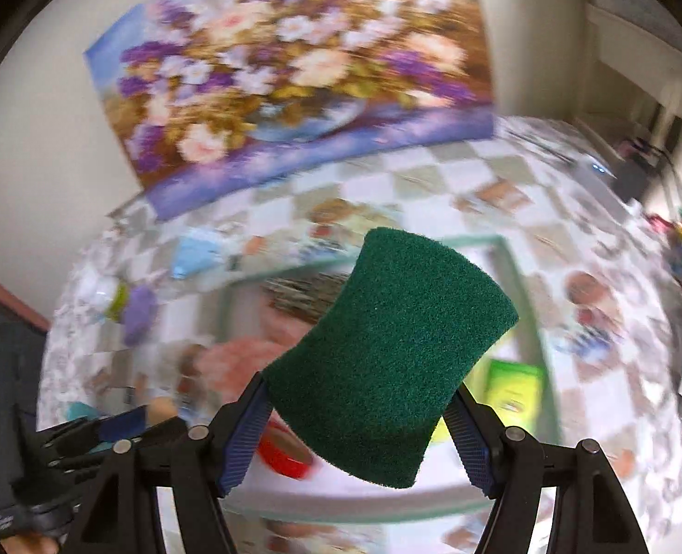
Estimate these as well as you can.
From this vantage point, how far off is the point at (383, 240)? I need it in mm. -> around 120mm
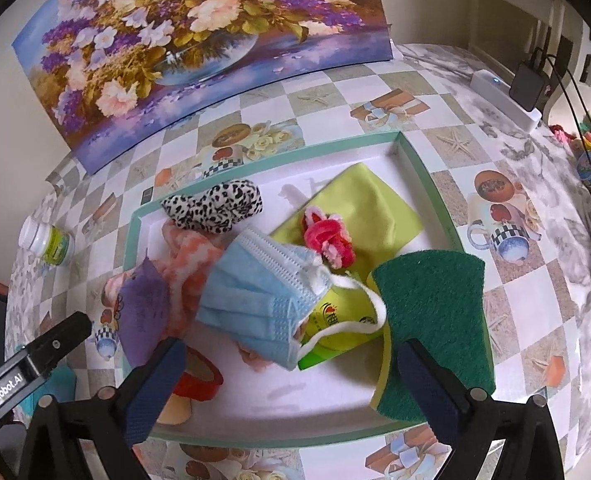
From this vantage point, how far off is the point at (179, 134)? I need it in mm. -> around 332mm
